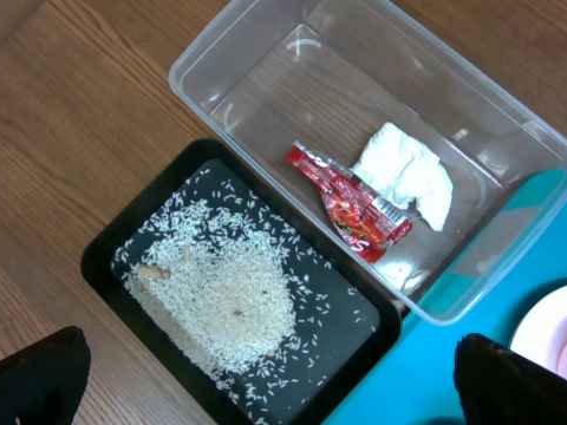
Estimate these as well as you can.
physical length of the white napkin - 9.9 cm
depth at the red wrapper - 36.2 cm
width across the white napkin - 6.3 cm
